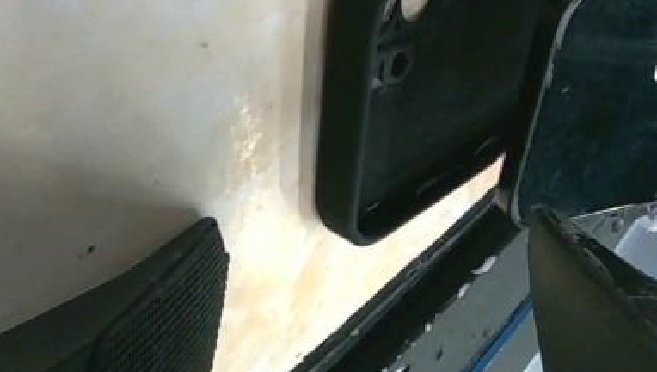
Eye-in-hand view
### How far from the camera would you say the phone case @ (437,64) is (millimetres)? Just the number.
191

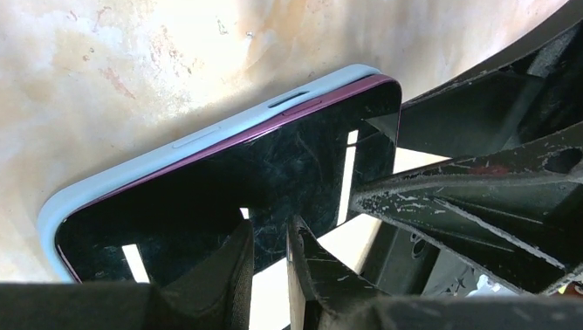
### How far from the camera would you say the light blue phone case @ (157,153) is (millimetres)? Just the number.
124

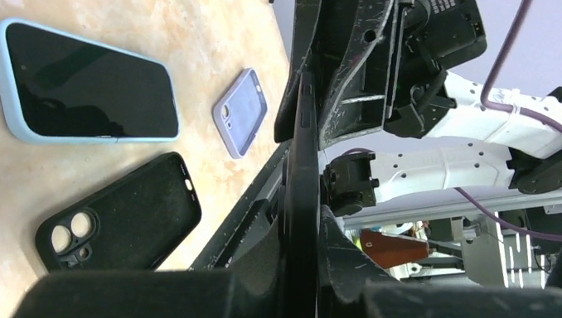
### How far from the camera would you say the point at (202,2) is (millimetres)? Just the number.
464

